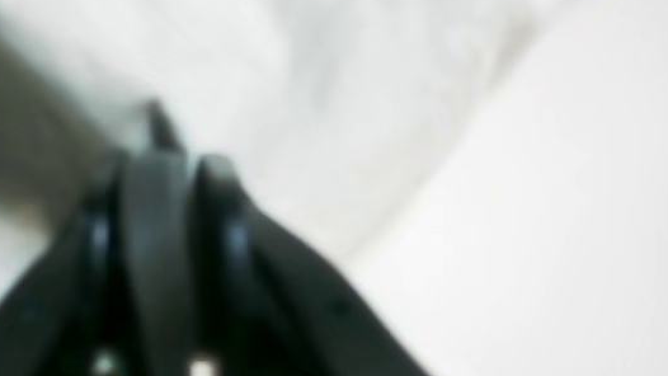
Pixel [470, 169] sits twenty-one centimetres from the camera.
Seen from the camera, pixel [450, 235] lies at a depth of twenty-one centimetres.
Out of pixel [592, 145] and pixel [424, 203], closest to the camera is pixel [424, 203].
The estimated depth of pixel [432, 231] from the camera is twenty-one centimetres.
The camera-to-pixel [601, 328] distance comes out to twenty-four centimetres.
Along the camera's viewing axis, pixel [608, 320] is twenty-four centimetres out.
